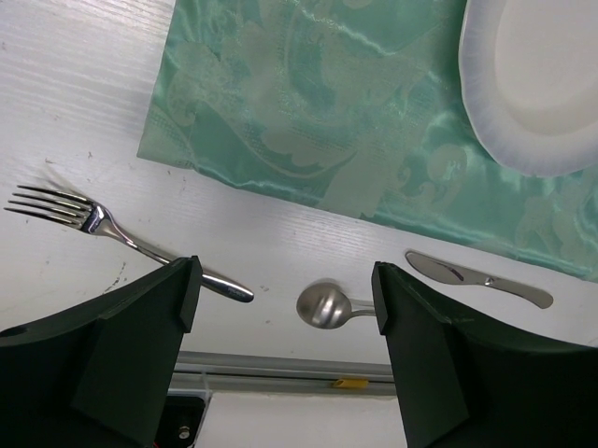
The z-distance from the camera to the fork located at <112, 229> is 271 millimetres.
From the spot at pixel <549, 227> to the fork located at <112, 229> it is 394 millimetres.
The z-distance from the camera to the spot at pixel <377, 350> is 406 millimetres.
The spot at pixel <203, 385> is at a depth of 368 millimetres.
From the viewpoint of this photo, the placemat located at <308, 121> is 260 millimetres away.
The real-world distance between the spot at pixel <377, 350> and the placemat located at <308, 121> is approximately 268 millimetres.
